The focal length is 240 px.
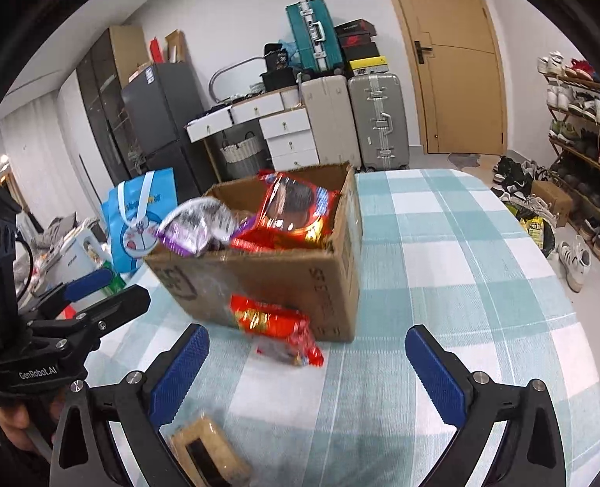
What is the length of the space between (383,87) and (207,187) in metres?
1.79

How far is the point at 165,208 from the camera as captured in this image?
57.4cm

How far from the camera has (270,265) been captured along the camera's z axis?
15.5 cm

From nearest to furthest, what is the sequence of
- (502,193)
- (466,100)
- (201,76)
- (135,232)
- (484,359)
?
(484,359) → (135,232) → (502,193) → (466,100) → (201,76)

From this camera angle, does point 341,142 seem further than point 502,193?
Yes

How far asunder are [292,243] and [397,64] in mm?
2264

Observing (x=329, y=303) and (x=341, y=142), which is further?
(x=341, y=142)

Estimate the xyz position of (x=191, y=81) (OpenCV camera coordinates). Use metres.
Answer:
(-1.106, -1.665, 1.839)

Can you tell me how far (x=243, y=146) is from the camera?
1.79 m

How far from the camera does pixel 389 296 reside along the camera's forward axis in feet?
0.74

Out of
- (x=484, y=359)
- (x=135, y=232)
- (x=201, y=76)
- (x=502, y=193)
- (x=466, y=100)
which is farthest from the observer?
(x=201, y=76)

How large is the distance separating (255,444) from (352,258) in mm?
172

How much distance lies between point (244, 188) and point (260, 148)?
1.77 metres

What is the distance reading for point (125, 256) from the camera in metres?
0.55

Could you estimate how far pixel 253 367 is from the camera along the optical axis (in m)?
0.20

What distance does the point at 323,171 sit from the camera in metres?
0.27

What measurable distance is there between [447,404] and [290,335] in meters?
0.12

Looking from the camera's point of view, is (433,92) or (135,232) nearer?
(135,232)

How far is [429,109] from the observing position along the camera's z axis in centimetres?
169.2

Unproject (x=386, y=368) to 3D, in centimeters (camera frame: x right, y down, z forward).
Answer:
(7.0, 10.1, 16.5)

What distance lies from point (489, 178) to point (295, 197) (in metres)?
1.86

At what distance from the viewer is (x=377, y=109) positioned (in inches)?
54.24

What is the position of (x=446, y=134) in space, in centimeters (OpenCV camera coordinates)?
(135.6, -105.4, 177.6)
